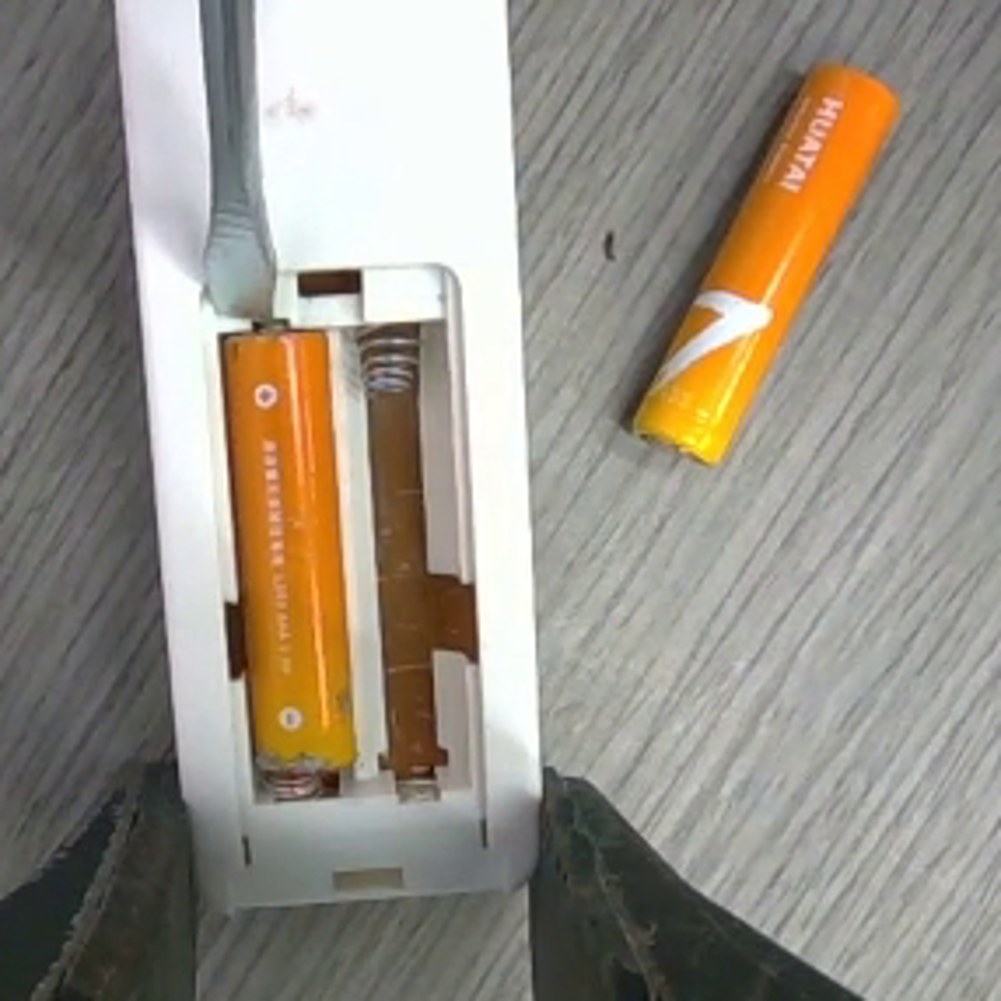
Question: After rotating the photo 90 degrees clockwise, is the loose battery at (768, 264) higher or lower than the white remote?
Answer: lower

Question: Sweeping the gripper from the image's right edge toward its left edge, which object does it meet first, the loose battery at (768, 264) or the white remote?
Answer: the loose battery

